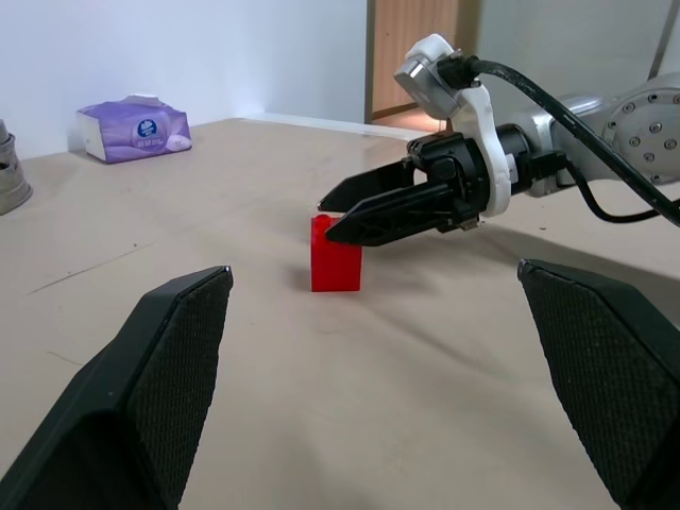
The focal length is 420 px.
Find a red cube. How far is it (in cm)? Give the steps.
Location: (334, 255)
Opposite edges: (310, 253), (362, 253)
Apparent span = 362 - 310 = 52 px
Real span ≈ 3.2 cm
Distance = focal length * real span / apparent span = 420 * 3.2 / 52 = 25.8 cm
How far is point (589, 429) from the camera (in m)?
0.074
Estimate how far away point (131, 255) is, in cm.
31.5
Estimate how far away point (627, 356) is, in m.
0.065
